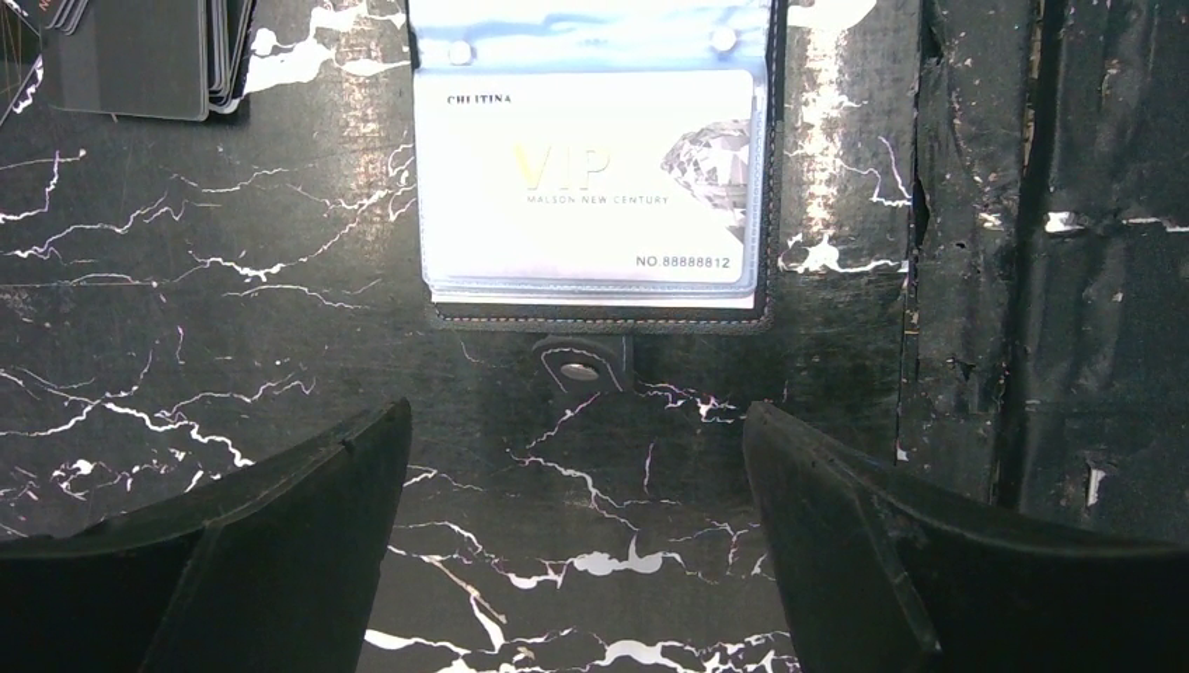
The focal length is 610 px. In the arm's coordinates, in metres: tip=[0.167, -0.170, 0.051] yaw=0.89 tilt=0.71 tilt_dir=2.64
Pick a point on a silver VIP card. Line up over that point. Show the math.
Silver VIP card: at (589, 184)
Where the gripper would land: (594, 378)
Gap right in the picture: about 0.000 m
Gap up in the picture: about 0.056 m
Picture right, in the arm's axes = (cos(yaw), sin(yaw)) = (cos(0.89), sin(0.89)) = (0.629, 0.777)
Picture up, in the arm's axes = (-sin(yaw), cos(yaw)) = (-0.777, 0.629)
Move = gap right * picture right + gap up * picture up = 0.000 * (0.629, 0.777) + 0.056 * (-0.777, 0.629) = (-0.044, 0.035) m
New position = tip + move = (0.167, -0.170) + (-0.044, 0.035) = (0.123, -0.135) m
Length of the move = sqrt((-0.044)^2 + 0.035^2) = 0.056 m
Lined up before moving (within 0.02 m)? 0.056 >= 0.02, so no
